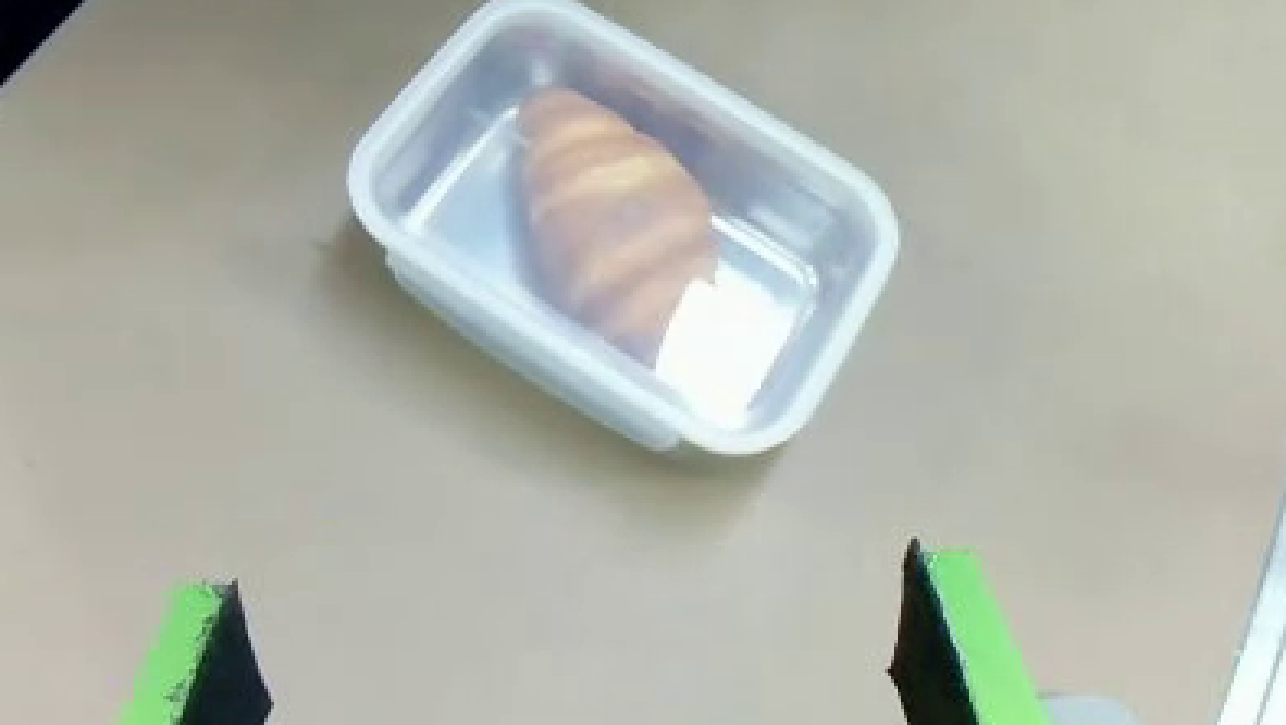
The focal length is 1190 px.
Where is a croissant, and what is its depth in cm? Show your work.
Location: (621, 217)
Endpoints: (523, 168), (697, 283)
Size in pixels = sqrt((697 - 523)^2 + (283 - 168)^2) = 209 px
Physical size ≈ 8.4 cm
Distance from the camera = focal length * physical size / size in pixels = 1190 * 8.4 / 209 = 47.8 cm
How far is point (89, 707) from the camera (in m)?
0.39
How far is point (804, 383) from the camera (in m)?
0.42
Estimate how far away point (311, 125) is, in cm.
50.3
